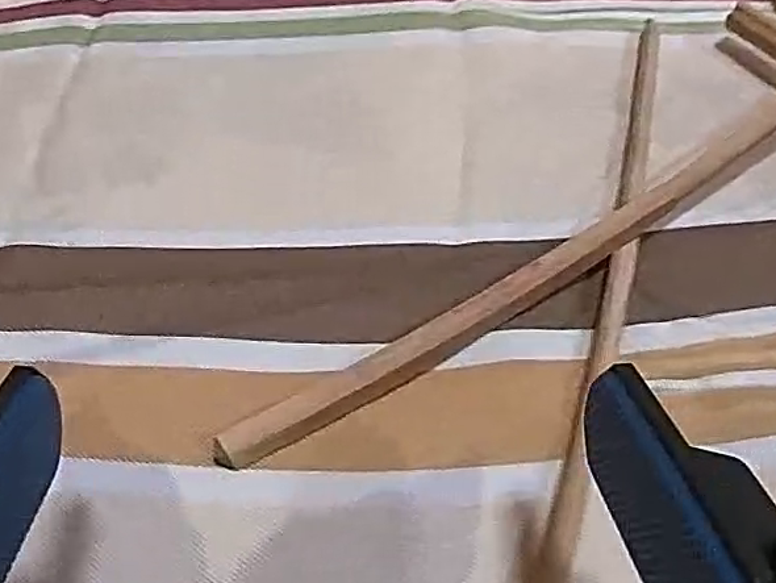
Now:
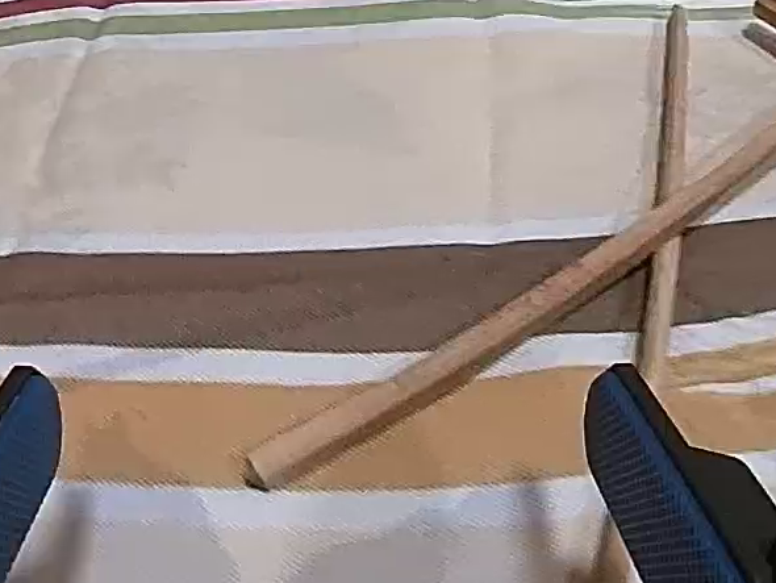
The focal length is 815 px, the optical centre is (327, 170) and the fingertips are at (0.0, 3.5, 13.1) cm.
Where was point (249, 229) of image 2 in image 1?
[228, 226]
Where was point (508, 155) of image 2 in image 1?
[477, 160]
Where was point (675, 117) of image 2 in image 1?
[641, 126]
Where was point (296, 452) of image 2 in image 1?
[262, 433]
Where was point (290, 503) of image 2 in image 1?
[255, 481]
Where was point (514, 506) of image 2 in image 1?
[469, 488]
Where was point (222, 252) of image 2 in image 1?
[202, 247]
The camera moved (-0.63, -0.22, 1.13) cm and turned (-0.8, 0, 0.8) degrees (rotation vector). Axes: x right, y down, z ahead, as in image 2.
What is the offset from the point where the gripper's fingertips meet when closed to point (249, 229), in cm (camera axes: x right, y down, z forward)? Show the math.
Match in image 1: (228, 226)
Lens distortion: small
Without the rotation = (228, 226) rotated by (0.8, 0, -0.8) degrees = (229, 216)
Shift in x = 229 - 249 = -20 px
Pixels from centre = 229 - 327 = -98 px
Depth = (focal length × move right - pixels from centre × move ahead) / shift = (815 × (-0.63) - (-98) × 1.13) / (-20) = (-513.45 - (-110.74)) / (-20) = -402.71 / (-20) = 20.1 cm
Right of the camera = (x - centre x) × depth / focal length = (249 - 327) × 20.1 / 815 = -1.9 cm
Down from the camera = (y - centre y) × depth / focal length = (229 - 170) × 20.1 / 815 = 1.5 cm
From the fingertips = (right, down, depth) - fingertips = (-1.9, 1.5, 20.1) - (0.0, 3.5, 13.1) = (-1.9, -2.0, 7.0) cm
If I closed now, would that point be between the fingertips? no
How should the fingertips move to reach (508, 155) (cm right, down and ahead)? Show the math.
Match in image 1: (477, 160)
Lens distortion: small
Without the rotation = (477, 160) rotated by (0.8, 0, -0.8) degrees = (477, 147)
Shift in x = 477 - 508 = -31 px
Pixels from centre = 477 - 327 = 150 px
Depth = (focal length × move right - pixels from centre × move ahead) / shift = (815 × (-0.63) - 150 × 1.13) / (-31) = (-513.45 - 169.5) / (-31) = -682.95 / (-31) = 22.0 cm
Right of the camera = (x - centre x) × depth / focal length = (508 - 327) × 22.0 / 815 = 4.9 cm
Down from the camera = (y - centre y) × depth / focal length = (155 - 170) × 22.0 / 815 = -0.4 cm
From the fingertips = (right, down, depth) - fingertips = (4.9, -0.4, 22.0) - (0.0, 3.5, 13.1) = (4.9, -3.9, 8.9) cm
If I closed now, would that point be between the fingertips? no
